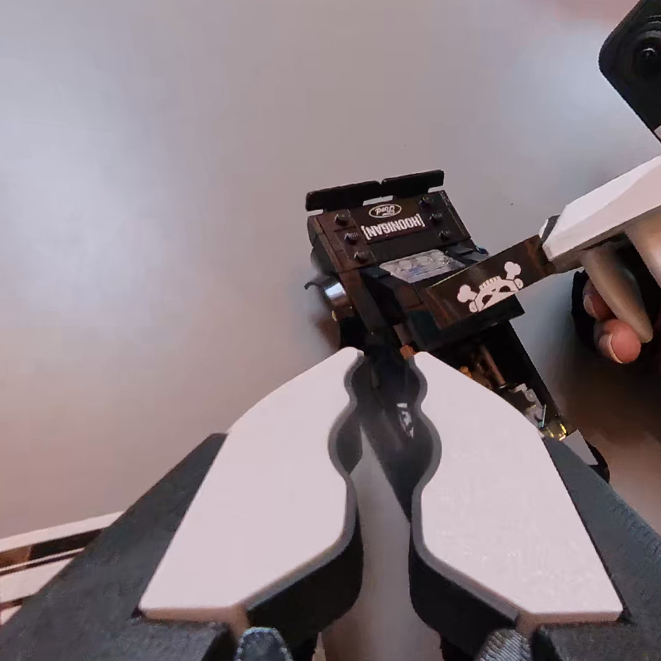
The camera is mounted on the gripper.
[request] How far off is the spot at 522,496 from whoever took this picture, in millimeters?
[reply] It's 74 mm away.
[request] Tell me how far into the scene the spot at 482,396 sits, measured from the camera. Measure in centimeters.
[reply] Approximately 10 cm.
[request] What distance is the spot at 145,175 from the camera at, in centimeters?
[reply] Depth: 20 cm.
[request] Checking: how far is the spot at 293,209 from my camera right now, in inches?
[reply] It's 8 in away.
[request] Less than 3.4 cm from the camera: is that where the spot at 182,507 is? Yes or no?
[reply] No.
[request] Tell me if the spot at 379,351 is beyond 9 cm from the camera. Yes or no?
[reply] Yes.
